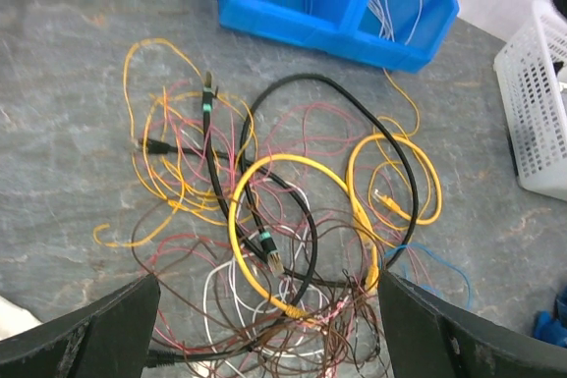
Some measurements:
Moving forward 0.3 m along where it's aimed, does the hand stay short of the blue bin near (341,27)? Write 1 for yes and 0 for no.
1
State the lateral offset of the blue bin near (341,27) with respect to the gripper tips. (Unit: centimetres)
Best guess: 8.6 cm to the right.
